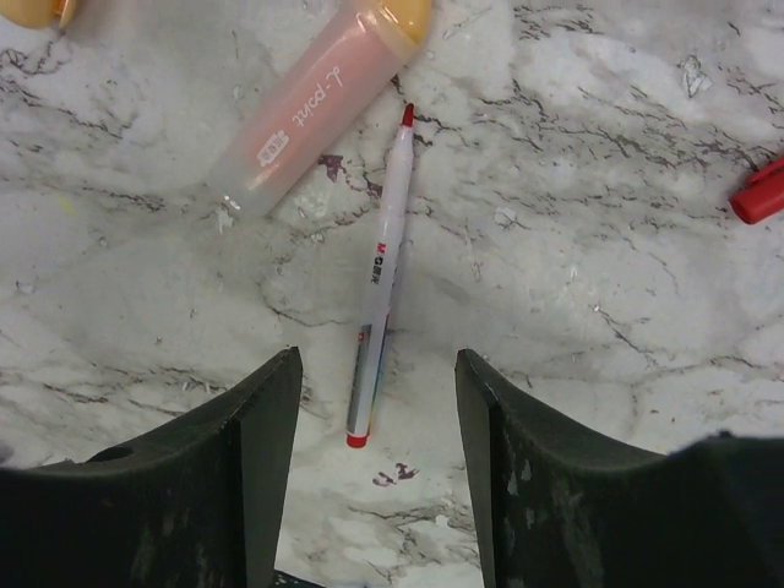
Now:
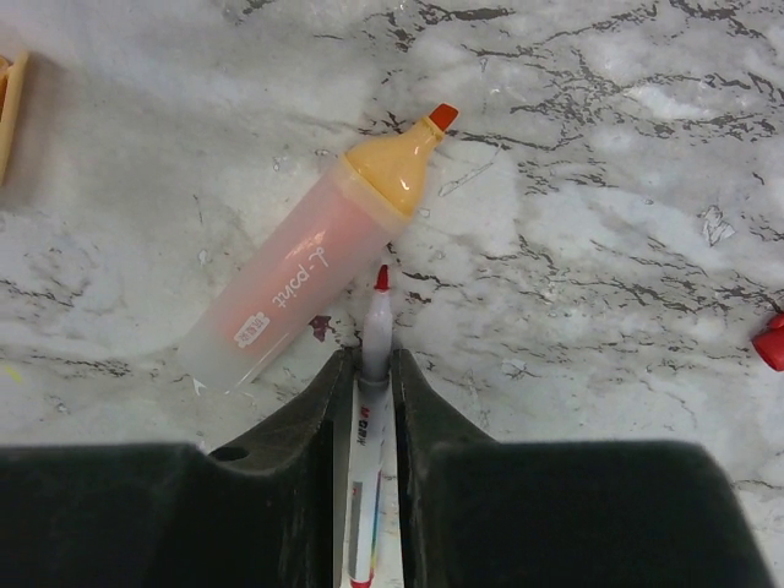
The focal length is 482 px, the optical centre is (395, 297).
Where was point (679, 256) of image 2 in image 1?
[660, 107]
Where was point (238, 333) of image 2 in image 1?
[260, 152]
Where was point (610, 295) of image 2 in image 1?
[596, 145]
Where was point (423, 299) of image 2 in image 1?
[425, 142]
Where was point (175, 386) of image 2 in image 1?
[202, 223]
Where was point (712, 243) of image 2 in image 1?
[691, 94]
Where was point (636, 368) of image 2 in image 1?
[620, 224]
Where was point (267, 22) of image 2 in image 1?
out of view
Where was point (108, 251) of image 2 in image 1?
[156, 84]
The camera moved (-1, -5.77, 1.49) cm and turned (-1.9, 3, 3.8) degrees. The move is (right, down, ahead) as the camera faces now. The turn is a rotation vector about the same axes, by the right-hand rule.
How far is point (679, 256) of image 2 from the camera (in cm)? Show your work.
Match in image 1: (660, 107)
Lens distortion: small
With the camera's turn undone = (660, 107) rotated by (1.9, -3, -3.8) degrees = (618, 77)
Disparity in y = 77 - 256 = -179 px
Pixels from centre = 77 - 297 = -220 px
Depth = (focal length * move down - pixels from centre * move ahead) / disparity = (482 * (-5.77) - (-220) * 1.49) / (-179) = (-2781.14 - (-327.8)) / (-179) = -2453.34 / (-179) = 13.7 cm
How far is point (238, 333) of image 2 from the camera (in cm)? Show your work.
Match in image 1: (260, 152)
Lens distortion: small
With the camera's turn undone = (260, 152) rotated by (1.9, -3, -3.8) degrees = (221, 142)
Disparity in y = 142 - 333 = -191 px
Pixels from centre = 142 - 297 = -155 px
Depth = (focal length * move down - pixels from centre * move ahead) / disparity = (482 * (-5.77) - (-155) * 1.49) / (-191) = (-2781.14 - (-230.95)) / (-191) = -2550.19 / (-191) = 13.4 cm
